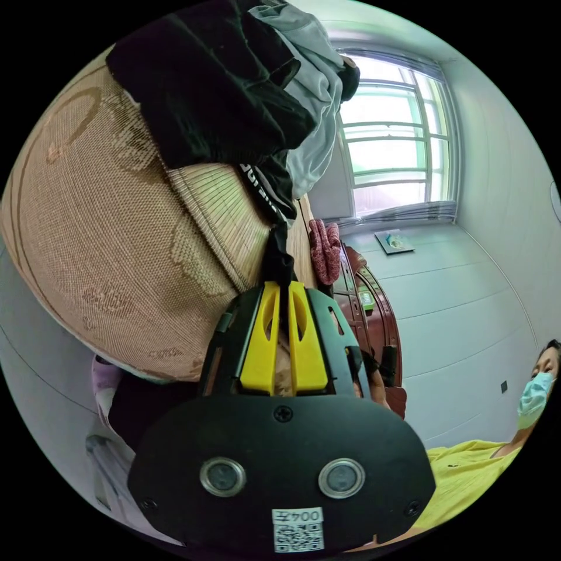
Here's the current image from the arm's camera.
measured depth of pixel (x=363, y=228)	8.2 ft
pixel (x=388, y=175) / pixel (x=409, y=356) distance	8.4 ft
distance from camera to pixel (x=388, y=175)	6.3 ft
